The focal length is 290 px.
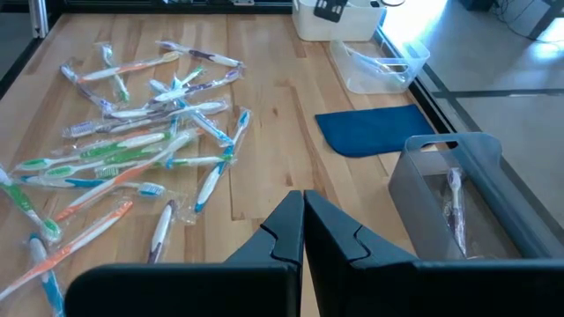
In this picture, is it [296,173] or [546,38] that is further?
[546,38]

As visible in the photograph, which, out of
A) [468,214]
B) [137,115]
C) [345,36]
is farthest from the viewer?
[345,36]

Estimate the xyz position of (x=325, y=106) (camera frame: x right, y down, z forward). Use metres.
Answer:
(0.081, -0.089, 0.515)

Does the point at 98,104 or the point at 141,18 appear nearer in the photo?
the point at 98,104

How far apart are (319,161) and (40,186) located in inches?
14.78

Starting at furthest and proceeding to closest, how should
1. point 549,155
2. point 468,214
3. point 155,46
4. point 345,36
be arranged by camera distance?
point 549,155
point 345,36
point 155,46
point 468,214

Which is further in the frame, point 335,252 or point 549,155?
point 549,155

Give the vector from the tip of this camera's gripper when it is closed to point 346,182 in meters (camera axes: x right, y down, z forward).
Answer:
(0.085, 0.020, 0.303)

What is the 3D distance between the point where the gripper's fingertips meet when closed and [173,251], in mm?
273

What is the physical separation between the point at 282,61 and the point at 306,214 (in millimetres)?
549

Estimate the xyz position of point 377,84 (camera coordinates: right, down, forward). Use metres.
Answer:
(0.184, -0.134, 0.542)

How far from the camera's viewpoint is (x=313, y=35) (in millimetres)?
651

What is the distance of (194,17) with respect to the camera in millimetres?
689

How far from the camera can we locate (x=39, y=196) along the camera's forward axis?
0.356 metres

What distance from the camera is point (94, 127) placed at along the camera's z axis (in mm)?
423

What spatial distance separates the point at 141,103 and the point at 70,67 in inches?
7.25

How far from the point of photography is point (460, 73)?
7.125ft

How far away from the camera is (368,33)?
26.29 inches

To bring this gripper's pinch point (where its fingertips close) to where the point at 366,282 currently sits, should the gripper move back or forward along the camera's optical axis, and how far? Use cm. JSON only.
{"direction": "back", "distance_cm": 5.5}

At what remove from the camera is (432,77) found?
2099mm

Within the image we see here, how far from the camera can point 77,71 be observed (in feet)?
1.710

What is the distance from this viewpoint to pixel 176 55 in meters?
0.571

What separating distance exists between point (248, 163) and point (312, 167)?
0.095 m

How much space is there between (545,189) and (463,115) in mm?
599

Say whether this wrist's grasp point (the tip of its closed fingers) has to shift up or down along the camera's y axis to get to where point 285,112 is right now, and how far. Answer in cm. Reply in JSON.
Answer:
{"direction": "up", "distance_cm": 9.3}

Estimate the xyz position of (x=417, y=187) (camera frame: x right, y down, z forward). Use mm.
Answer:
(164, 39, 341)

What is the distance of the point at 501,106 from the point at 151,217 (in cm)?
235.9
